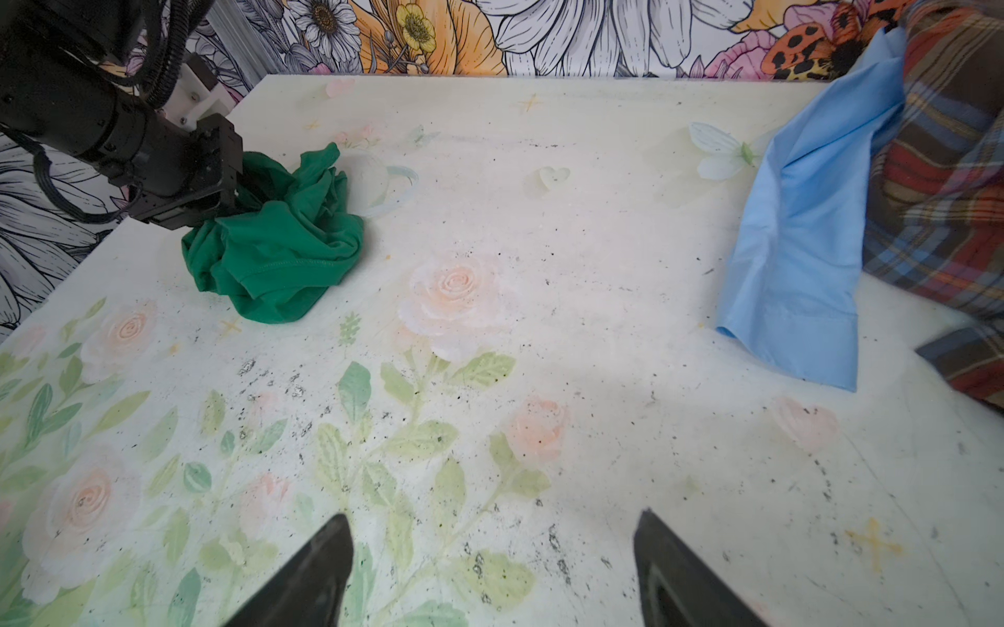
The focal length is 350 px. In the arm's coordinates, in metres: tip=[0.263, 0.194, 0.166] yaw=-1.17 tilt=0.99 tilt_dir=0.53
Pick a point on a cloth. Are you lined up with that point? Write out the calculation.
Cloth: at (270, 255)
Spot straight below the gripper: (537, 534)
Gap right in the image ≈ -0.225 m
Gap up in the image ≈ 0.213 m
Image right, in the arm's axes = (cos(yaw), sin(yaw)) = (cos(-1.17), sin(-1.17)) = (0.390, -0.921)
Image up, in the arm's axes = (-sin(yaw), cos(yaw)) = (0.921, 0.390)
Move = gap right * image right + gap up * image up = -0.225 * (0.390, -0.921) + 0.213 * (0.921, 0.390) = (0.108, 0.290) m
Goal = tip + move = (0.263, 0.194) + (0.108, 0.290) = (0.371, 0.484) m
Length of the move = sqrt(0.108^2 + 0.290^2) = 0.309 m
Lined up (within 0.02 m)? 0.309 >= 0.02, so no
